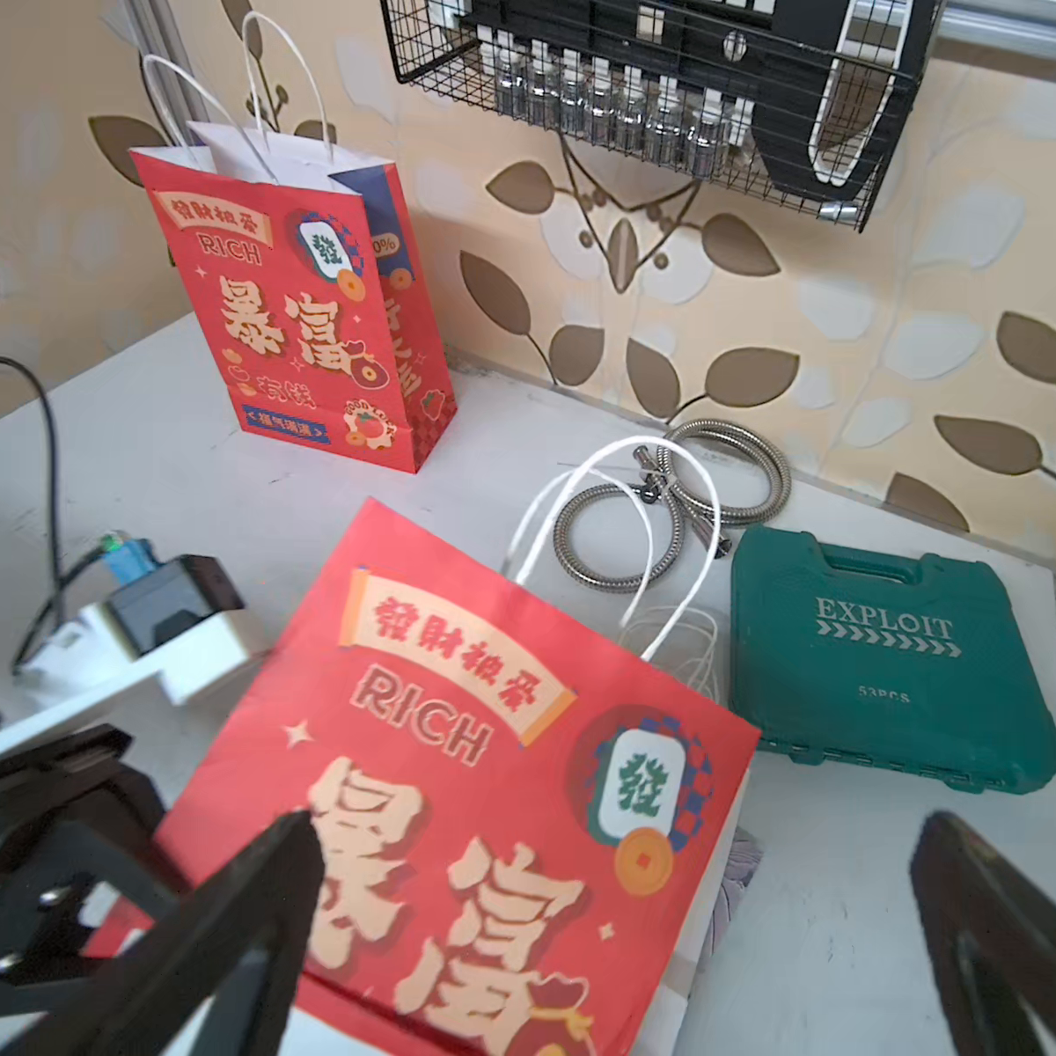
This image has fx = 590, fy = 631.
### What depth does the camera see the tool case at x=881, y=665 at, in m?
about 0.478 m

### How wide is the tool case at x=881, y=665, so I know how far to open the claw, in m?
about 0.255 m

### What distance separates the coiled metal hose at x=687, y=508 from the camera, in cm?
about 61.2 cm

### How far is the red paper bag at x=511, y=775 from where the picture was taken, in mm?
about 259 mm

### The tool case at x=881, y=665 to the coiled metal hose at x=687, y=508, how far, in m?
about 0.228 m

